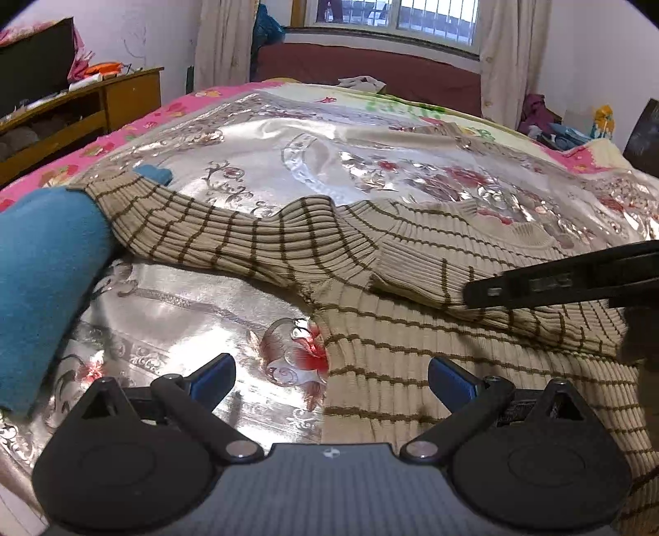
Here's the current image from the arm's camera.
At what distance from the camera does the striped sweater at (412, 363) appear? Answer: The striped sweater at (412, 363) sits about 191 millimeters away.
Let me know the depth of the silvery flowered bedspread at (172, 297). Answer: That's 206 millimeters.
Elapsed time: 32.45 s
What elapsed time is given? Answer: The elapsed time given is 32.45 s.
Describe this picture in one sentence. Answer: A beige striped sweater is spread out on a bed with a shiny flowered cover, with black gripper parts in the foreground and a window in the background.
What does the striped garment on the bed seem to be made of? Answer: It seems to be made of ribbed knit fabric.
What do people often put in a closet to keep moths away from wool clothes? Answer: Cedar blocks or mothballs
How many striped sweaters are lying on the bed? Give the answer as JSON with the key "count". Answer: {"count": 1}
